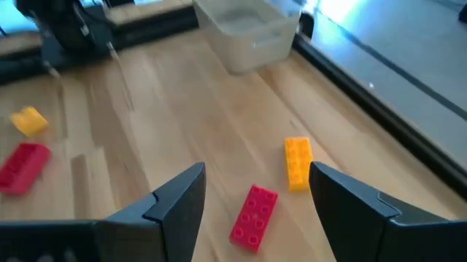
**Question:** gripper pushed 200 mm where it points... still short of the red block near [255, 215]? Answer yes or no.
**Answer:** No.

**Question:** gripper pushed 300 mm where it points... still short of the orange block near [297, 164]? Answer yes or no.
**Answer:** No.

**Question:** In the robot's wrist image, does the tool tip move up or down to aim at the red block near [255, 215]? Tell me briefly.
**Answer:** The gripper should go down.

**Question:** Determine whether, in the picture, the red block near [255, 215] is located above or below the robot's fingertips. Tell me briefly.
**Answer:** In the picture, the red block near [255, 215] is below the robot's fingertips.

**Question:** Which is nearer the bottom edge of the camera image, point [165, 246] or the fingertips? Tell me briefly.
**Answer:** Point [165, 246] is closer to the bottom edge than the fingertips.

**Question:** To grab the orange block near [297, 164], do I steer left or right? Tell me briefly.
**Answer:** The answer is right.

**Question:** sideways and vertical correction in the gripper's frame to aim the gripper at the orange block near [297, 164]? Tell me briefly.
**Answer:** Go 59 mm right and 79 mm down.

